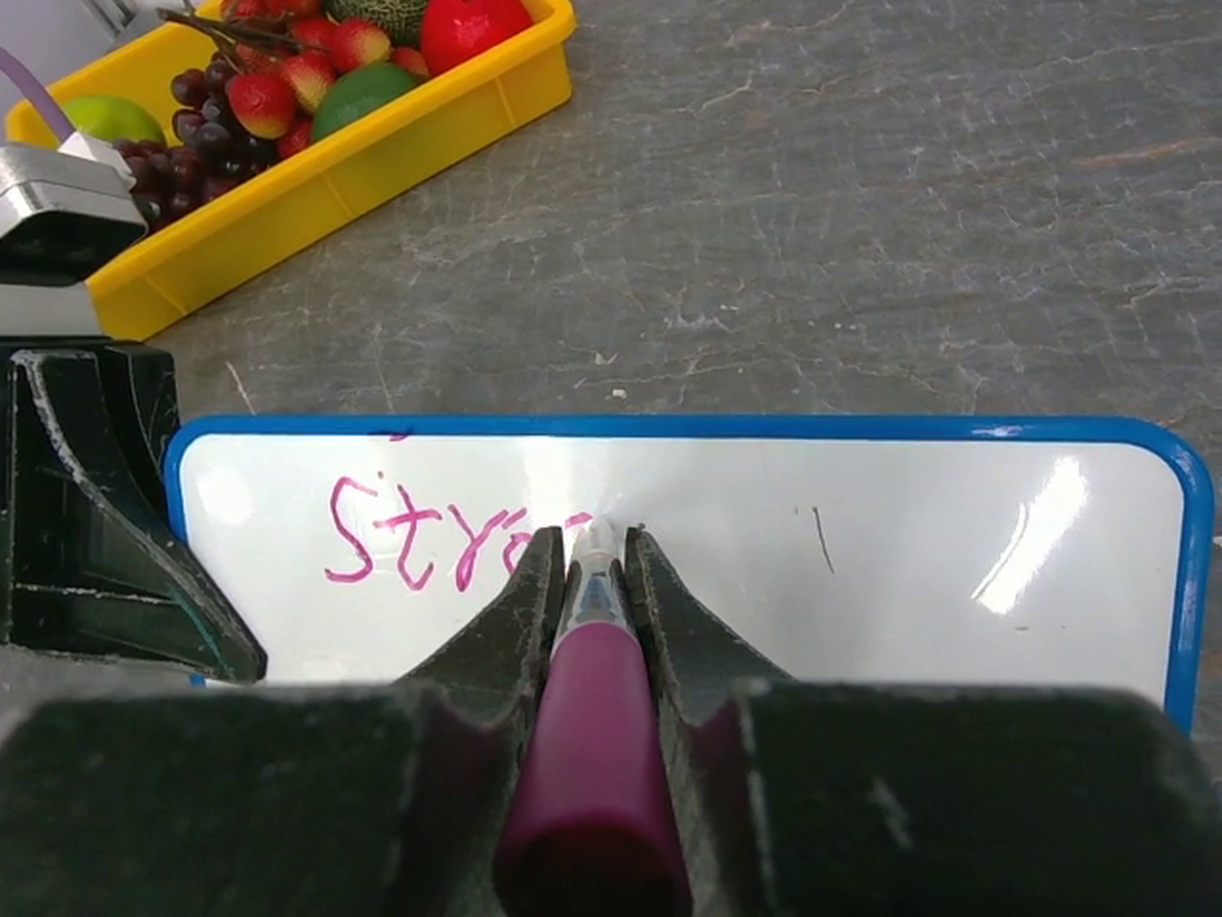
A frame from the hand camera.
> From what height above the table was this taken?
0.322 metres
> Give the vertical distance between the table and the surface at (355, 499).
0.135 metres
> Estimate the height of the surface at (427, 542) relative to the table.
0.128 metres
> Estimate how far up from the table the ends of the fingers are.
0.186 metres
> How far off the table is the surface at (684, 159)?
0.000 metres
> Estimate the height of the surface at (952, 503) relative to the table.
0.139 metres
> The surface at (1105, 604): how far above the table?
0.126 metres
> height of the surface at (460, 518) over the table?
0.132 metres
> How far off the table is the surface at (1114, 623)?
0.124 metres
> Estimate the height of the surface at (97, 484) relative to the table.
0.150 metres
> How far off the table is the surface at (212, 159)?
0.048 metres
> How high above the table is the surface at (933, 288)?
0.000 metres
